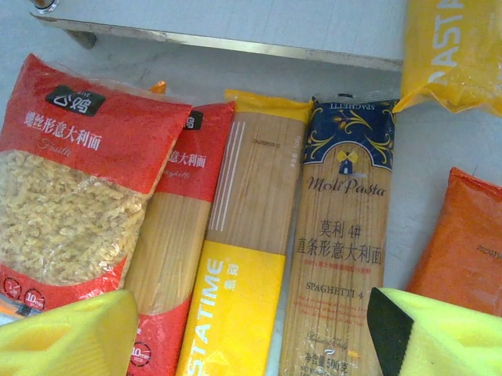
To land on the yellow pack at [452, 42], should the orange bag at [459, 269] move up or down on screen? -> up
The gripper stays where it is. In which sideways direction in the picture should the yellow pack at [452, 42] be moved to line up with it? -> left
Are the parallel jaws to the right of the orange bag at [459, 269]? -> no
